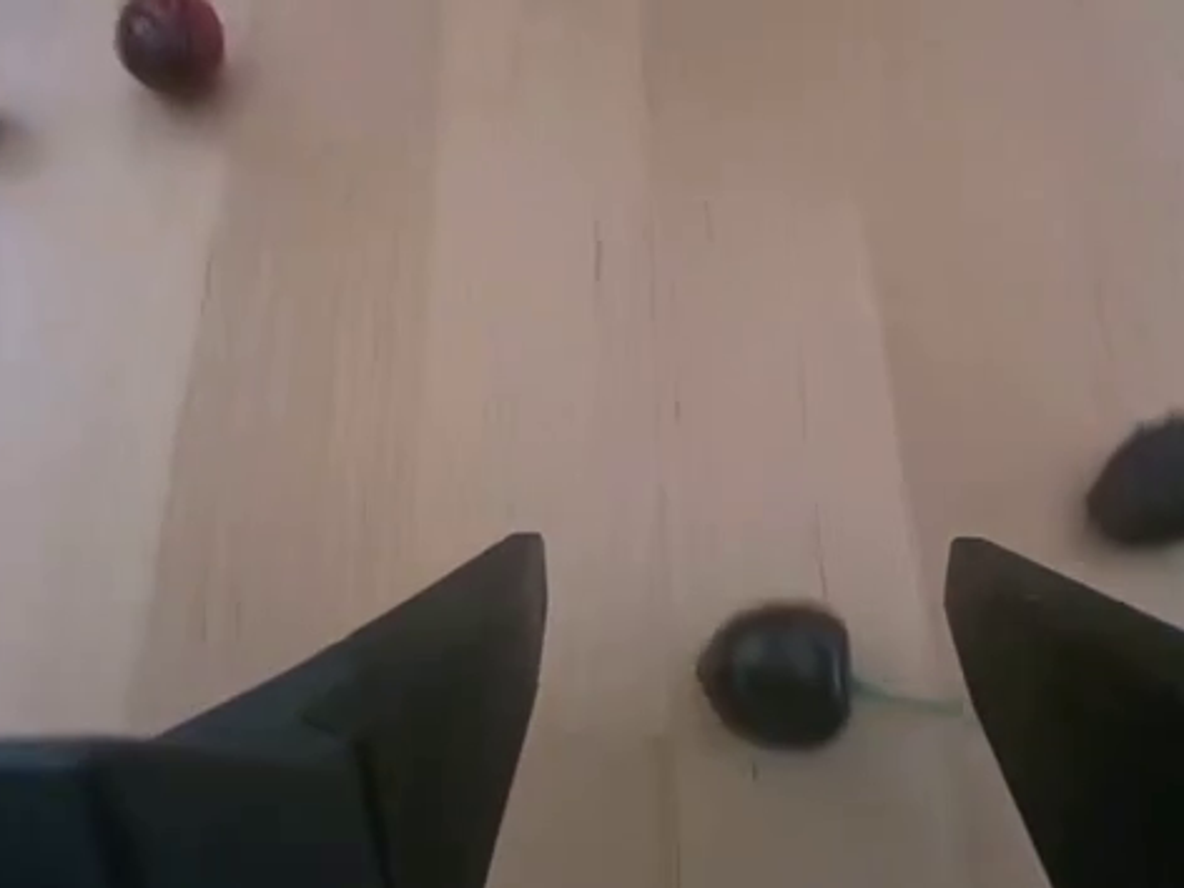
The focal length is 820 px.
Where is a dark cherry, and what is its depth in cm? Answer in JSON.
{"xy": [776, 676], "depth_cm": 13.6}
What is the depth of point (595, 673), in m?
0.147
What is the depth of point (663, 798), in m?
0.140
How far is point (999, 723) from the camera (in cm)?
9.3
